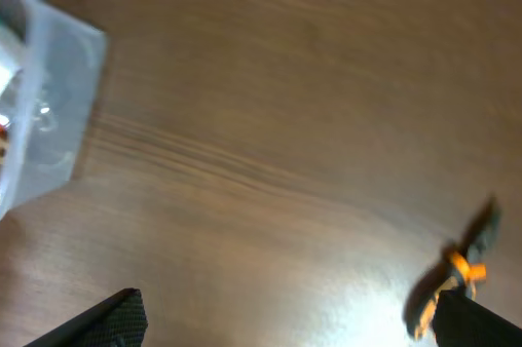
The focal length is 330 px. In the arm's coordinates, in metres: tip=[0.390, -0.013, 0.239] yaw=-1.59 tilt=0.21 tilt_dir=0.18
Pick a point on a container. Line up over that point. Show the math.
Container: at (66, 44)
Where the gripper would land: (297, 163)
Error right in the picture: about -0.186 m
Error up in the picture: about 0.105 m
Picture right, in the arm's axes = (cos(yaw), sin(yaw)) = (cos(-1.59), sin(-1.59)) = (-0.019, -1.000)
Picture up, in the arm's axes = (-sin(yaw), cos(yaw)) = (1.000, -0.019)
Move = error right * picture right + error up * picture up = -0.186 * (-0.019, -1.000) + 0.105 * (1.000, -0.019) = (0.109, 0.184) m
New position = tip + move = (0.390, -0.013) + (0.109, 0.184) = (0.499, 0.171) m
Distance to move = sqrt(0.109^2 + 0.184^2) = 0.214 m
Already lined up (within 0.02 m)? 0.214 >= 0.02, so no
